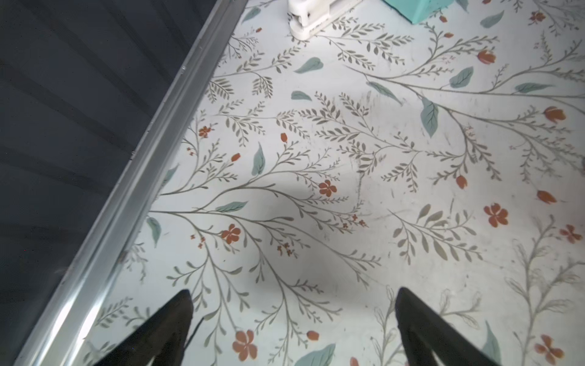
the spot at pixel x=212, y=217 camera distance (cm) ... 18.2
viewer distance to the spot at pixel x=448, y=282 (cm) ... 14.5
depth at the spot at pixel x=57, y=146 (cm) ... 20.1
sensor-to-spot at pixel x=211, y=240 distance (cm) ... 17.6
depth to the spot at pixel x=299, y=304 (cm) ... 15.2
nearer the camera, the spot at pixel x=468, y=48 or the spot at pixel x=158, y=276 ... spot at pixel x=158, y=276
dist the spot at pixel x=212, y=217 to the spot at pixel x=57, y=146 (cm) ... 17.3
